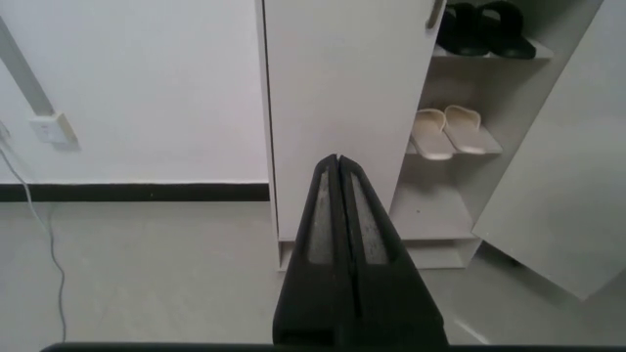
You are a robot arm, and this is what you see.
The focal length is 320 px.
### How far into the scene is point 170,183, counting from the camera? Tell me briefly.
Close to 1.022 metres.

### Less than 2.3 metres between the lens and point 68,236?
Yes.

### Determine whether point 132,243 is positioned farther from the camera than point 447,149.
Yes.

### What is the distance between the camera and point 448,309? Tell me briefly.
Maybe 0.846 metres.

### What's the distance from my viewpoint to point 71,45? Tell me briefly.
About 0.751 metres from the camera.

